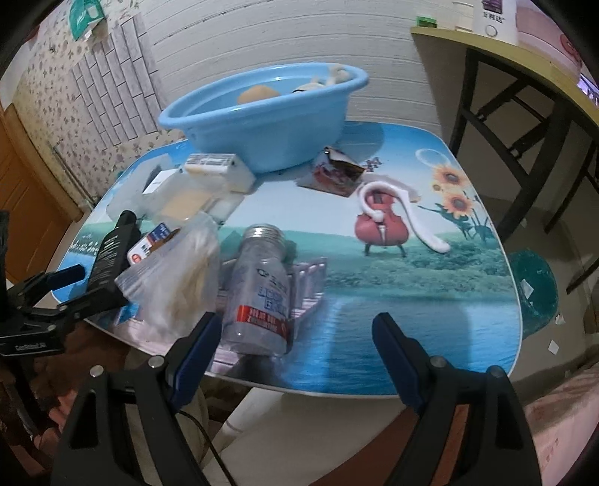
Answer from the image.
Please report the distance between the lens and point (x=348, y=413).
It's roughly 128 mm from the lens.
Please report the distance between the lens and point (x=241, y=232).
It's roughly 196 mm from the lens.
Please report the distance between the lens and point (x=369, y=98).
It's roughly 617 mm from the lens.
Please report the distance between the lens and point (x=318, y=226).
It's roughly 189 mm from the lens.
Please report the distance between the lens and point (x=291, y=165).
It's roughly 231 mm from the lens.
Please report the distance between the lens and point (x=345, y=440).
It's roughly 115 mm from the lens.
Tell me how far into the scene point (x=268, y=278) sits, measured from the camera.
Maybe 135 mm.
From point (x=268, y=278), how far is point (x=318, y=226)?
Close to 74 mm.
